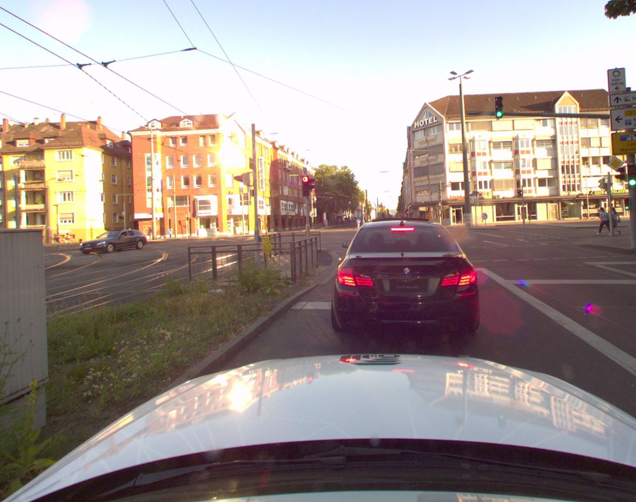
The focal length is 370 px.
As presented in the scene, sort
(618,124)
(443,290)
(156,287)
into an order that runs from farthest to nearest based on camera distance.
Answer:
(618,124), (156,287), (443,290)

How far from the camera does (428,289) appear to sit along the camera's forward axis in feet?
13.0

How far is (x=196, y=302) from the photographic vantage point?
6.88 m

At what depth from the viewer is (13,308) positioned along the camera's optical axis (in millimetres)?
2701

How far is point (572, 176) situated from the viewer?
50735mm

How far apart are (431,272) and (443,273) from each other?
0.15 metres

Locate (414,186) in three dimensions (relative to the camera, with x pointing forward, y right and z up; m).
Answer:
(59.09, 16.41, 10.61)

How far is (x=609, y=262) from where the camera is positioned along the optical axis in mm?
9776

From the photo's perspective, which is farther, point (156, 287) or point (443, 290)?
point (156, 287)

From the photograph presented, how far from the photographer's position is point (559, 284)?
718cm

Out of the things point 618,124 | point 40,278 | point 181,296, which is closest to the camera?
point 40,278

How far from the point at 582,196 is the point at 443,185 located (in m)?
20.9

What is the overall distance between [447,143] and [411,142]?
6944mm

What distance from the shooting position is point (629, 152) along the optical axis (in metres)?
12.2

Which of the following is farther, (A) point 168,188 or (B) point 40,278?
(A) point 168,188

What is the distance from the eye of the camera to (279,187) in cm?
7741

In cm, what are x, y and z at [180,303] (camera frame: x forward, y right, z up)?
(714, -240, -90)

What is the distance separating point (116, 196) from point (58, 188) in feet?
27.3

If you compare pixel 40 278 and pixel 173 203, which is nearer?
pixel 40 278

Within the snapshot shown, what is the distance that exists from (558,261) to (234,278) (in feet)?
31.1

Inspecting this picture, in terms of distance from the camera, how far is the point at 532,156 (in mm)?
51428

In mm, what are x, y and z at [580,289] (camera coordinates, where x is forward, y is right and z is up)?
(6671, 5129, -750)

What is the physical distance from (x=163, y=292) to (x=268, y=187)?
6555cm
